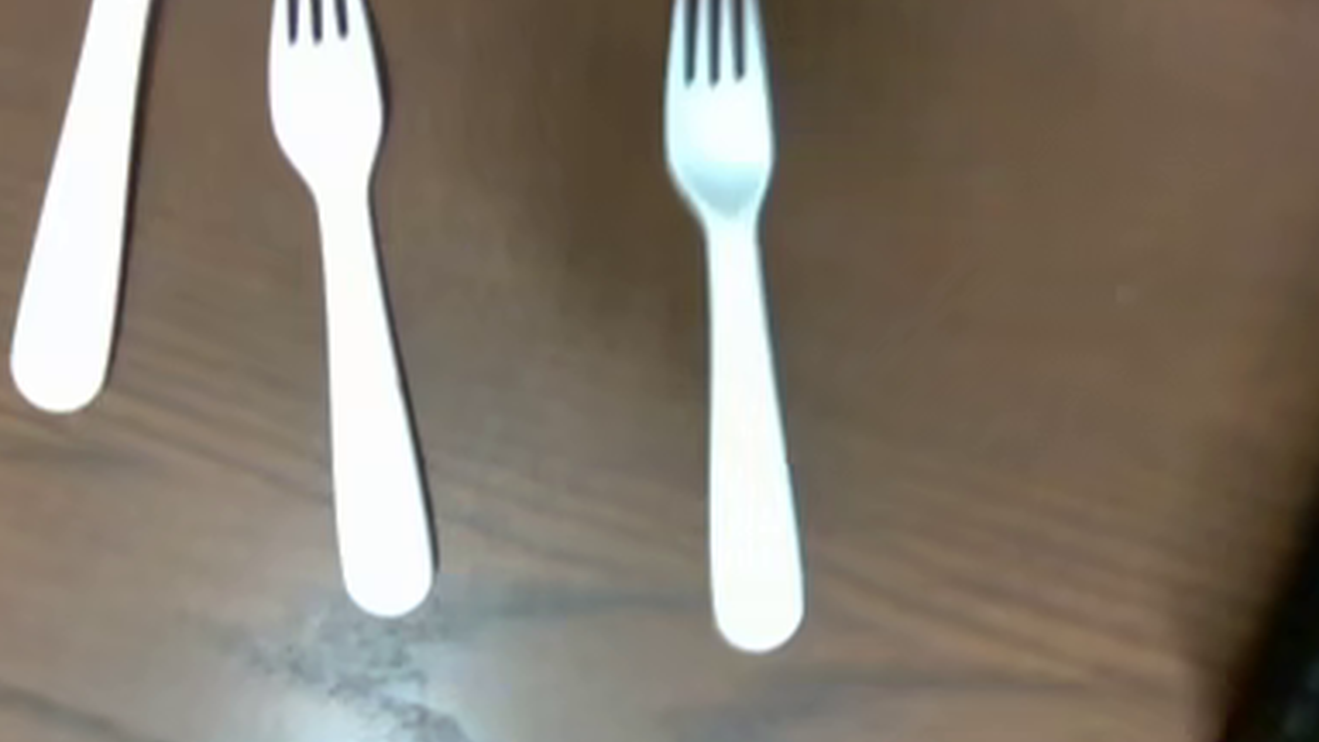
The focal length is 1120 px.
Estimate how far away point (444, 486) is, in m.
0.28
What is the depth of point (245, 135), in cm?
27.0
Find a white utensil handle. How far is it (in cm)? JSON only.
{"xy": [753, 496], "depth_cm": 27.7}
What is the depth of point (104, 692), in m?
0.28
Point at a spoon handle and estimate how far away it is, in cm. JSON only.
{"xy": [73, 279], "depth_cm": 26.8}
